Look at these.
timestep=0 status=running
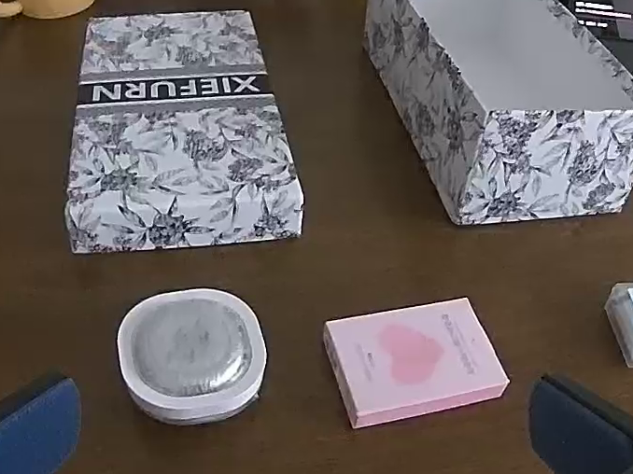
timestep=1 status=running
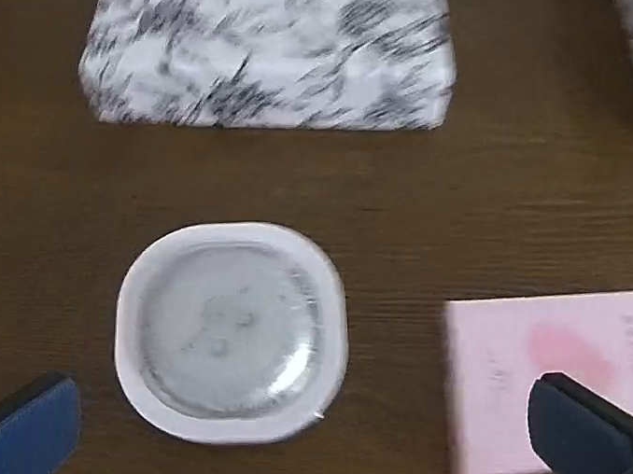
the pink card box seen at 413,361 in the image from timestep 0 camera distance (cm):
39
